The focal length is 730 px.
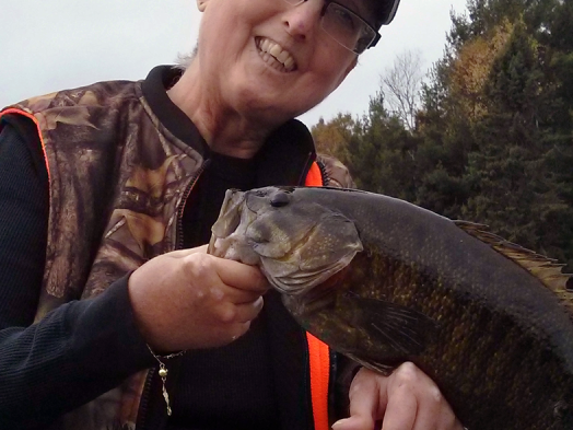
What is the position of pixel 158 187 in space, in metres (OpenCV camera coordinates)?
(-0.42, -0.09, 2.39)

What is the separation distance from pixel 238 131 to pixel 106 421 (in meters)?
1.21

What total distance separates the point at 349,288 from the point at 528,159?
27372 millimetres

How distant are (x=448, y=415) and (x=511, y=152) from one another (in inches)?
1050

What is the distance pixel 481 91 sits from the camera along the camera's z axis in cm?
3192

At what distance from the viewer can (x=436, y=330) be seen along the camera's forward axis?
2112 millimetres

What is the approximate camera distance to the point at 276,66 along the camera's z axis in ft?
8.51

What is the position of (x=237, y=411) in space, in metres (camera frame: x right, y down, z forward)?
(-0.16, 0.63, 2.37)

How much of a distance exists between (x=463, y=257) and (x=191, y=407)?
0.95 m

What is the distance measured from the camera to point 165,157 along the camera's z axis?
2.44 meters

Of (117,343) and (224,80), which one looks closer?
(117,343)

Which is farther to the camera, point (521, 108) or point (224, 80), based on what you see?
point (521, 108)

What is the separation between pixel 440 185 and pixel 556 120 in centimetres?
584

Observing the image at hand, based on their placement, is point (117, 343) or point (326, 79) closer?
point (117, 343)

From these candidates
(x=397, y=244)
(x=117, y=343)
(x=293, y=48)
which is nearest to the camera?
(x=117, y=343)

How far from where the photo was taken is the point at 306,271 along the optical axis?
2094 millimetres

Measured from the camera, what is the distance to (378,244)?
2.16m

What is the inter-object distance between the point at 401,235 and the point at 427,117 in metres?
34.1

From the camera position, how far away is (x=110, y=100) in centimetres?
252

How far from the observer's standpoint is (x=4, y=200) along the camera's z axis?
7.01 ft

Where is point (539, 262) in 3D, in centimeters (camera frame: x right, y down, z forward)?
(77, 14, 223)

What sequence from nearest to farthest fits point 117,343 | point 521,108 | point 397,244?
point 117,343 < point 397,244 < point 521,108

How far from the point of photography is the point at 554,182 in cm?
2759
